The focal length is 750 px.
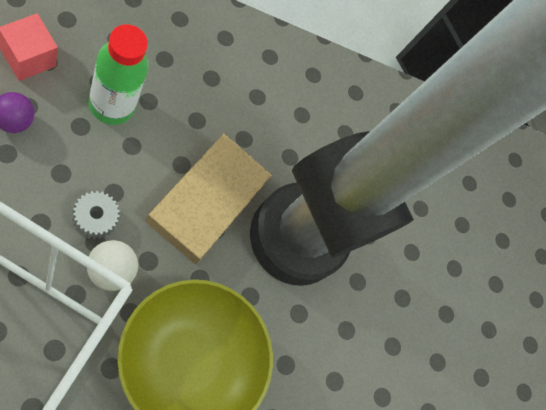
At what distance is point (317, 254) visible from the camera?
673mm

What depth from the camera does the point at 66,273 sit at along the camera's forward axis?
64.8 centimetres

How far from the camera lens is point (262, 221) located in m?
0.682

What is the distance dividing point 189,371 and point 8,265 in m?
0.177

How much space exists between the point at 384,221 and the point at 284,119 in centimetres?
23.2

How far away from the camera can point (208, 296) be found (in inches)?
25.95

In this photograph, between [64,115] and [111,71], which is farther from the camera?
[64,115]

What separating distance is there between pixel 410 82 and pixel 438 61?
1.232m

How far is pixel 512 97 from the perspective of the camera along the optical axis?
14.93 inches

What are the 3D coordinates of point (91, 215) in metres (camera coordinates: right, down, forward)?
(-0.161, 0.009, 0.670)

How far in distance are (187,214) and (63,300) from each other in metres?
0.129

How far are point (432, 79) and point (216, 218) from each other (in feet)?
0.967

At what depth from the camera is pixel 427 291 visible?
0.751 metres

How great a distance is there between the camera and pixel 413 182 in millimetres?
492

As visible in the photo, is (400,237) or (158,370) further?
(400,237)

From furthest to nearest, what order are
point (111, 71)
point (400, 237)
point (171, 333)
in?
1. point (400, 237)
2. point (171, 333)
3. point (111, 71)

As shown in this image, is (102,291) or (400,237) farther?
(400,237)

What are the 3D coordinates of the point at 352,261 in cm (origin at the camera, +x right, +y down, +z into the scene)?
(7.8, 5.5, 73.5)

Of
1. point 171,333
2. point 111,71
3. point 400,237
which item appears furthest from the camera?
point 400,237

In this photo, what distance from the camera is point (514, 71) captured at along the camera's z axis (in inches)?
14.42

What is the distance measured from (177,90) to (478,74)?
40.0 cm

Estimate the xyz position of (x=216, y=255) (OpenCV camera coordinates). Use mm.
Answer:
(-52, 47, 694)

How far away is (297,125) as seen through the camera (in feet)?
2.499
